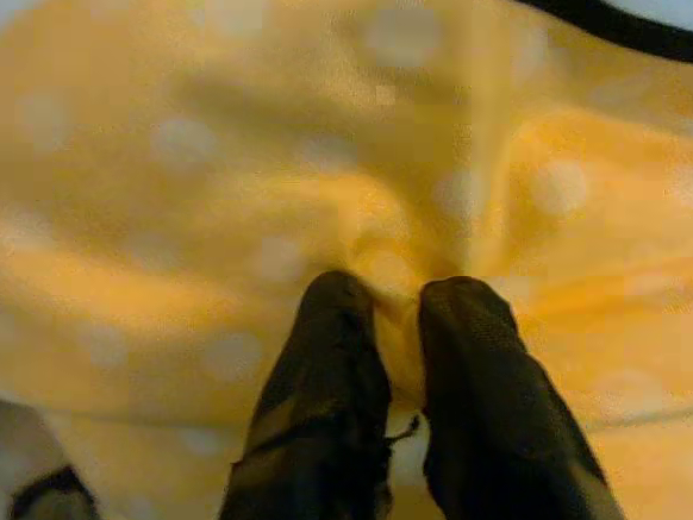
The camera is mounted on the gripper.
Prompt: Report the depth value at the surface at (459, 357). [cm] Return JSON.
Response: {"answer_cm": 6.8}

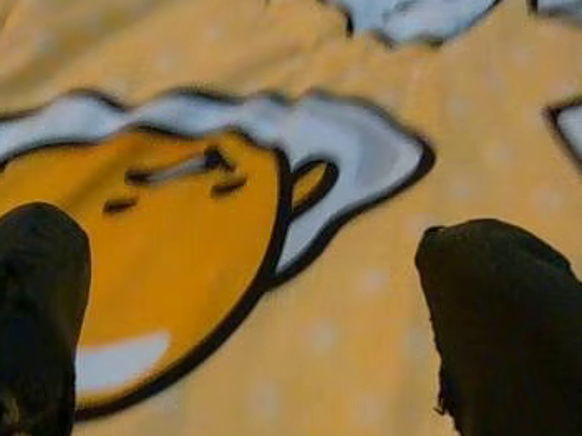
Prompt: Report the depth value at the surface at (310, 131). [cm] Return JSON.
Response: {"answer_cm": 26.0}

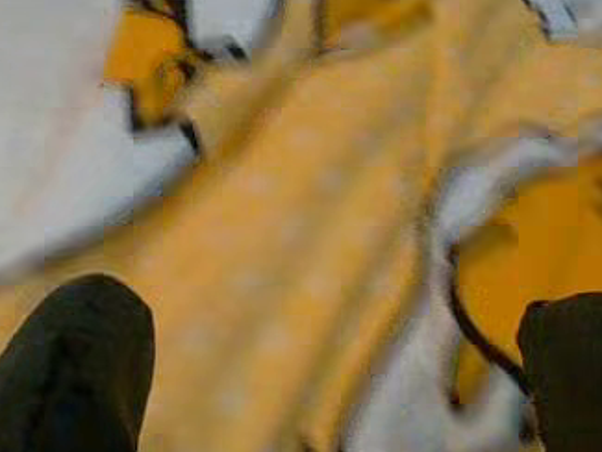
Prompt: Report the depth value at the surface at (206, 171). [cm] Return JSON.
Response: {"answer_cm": 30.9}

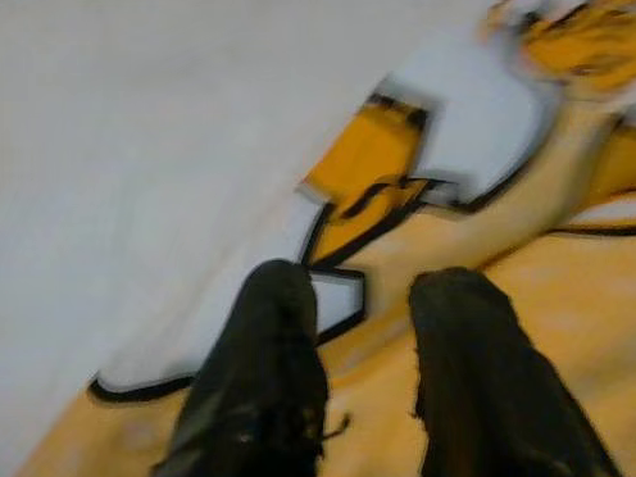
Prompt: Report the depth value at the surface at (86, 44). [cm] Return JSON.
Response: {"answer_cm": 43.3}

